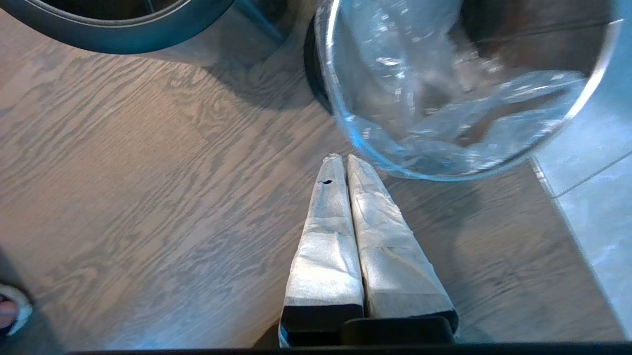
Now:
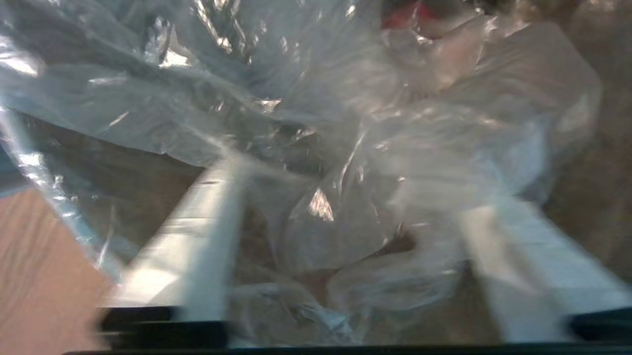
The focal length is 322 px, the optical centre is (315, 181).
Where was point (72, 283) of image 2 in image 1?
[98, 170]
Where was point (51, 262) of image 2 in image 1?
[87, 146]
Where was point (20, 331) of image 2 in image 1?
[28, 201]
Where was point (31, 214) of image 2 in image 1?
[90, 100]
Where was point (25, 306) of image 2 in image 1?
[44, 179]
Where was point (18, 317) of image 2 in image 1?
[32, 187]
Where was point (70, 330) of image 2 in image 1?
[75, 212]
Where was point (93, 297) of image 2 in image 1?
[111, 187]
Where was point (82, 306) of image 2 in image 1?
[97, 193]
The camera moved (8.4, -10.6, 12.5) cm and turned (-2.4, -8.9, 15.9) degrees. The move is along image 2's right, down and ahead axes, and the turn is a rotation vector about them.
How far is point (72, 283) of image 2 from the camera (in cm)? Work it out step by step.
Match in image 1: (98, 170)
Lens distortion: small
Corrected for the turn = (98, 170) rotated by (2.4, 8.9, -15.9) degrees = (167, 206)
Parallax in x = 167 − 72 = 95 px
Pixels from centre = 167 − 315 = -148 px
Depth = (focal length × move right − pixels from centre × move ahead) ÷ parallax = (322 × 8.4 − (-148) × 12.5) ÷ 95 = (2704.8 − (-1850)) ÷ 95 = 4554.8 ÷ 95 = 47.9 cm
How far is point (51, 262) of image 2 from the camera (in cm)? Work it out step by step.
Match in image 1: (87, 146)
Lens distortion: small
Corrected for the turn = (87, 146) rotated by (2.4, 8.9, -15.9) degrees = (152, 188)
Parallax in x = 152 − 51 = 101 px
Pixels from centre = 152 − 315 = -163 px
Depth = (focal length × move right − pixels from centre × move ahead) ÷ parallax = (322 × 8.4 − (-163) × 12.5) ÷ 101 = (2704.8 − (-2037.5)) ÷ 101 = 4742.3 ÷ 101 = 47.0 cm
